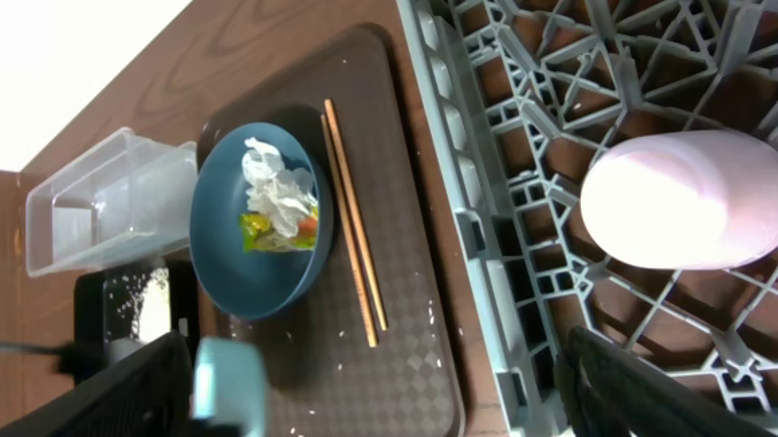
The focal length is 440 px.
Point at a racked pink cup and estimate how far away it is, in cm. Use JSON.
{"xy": [691, 200], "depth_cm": 16.9}
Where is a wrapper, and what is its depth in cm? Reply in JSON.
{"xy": [278, 227], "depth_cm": 42.8}
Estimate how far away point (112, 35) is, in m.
0.66
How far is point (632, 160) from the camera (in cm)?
18.5
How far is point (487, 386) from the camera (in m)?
0.34
